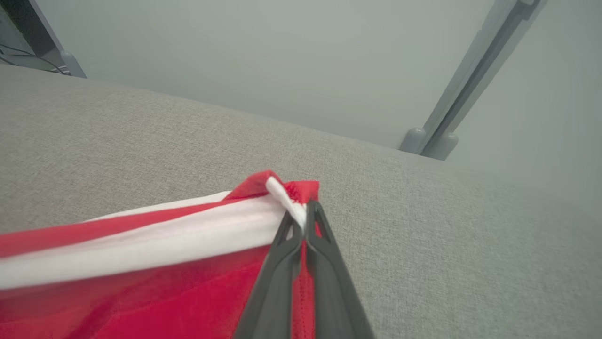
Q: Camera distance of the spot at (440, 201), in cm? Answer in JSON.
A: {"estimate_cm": 21.3}
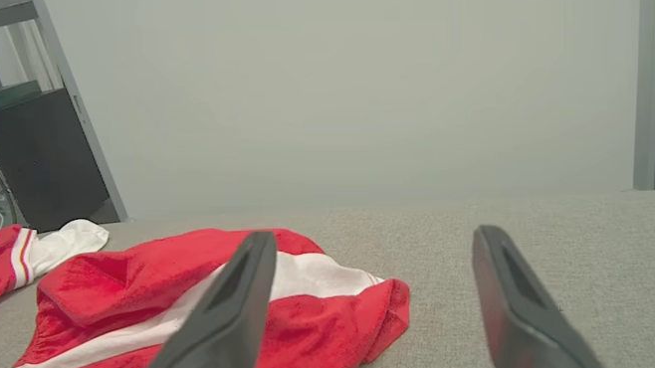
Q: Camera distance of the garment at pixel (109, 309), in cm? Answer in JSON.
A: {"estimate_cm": 30.7}
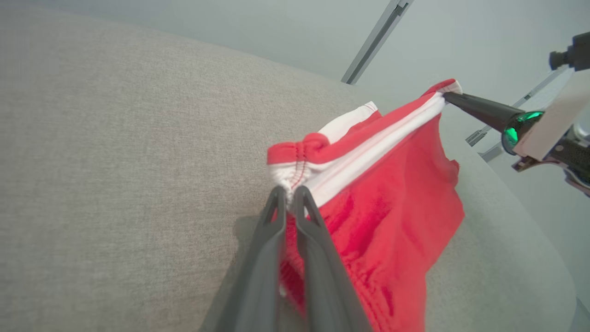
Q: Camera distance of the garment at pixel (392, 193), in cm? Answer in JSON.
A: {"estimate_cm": 20.7}
